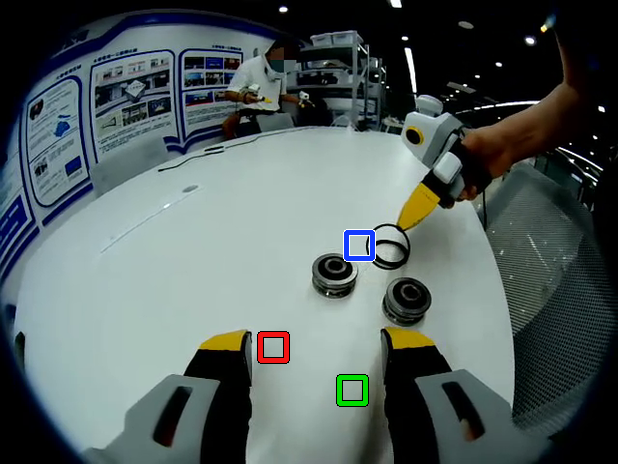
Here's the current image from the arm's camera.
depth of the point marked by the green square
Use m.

approximately 0.108 metres

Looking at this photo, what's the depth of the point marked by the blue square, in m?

approximately 0.239 metres

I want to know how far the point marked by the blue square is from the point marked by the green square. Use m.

approximately 0.164 metres

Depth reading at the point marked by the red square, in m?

approximately 0.136 metres

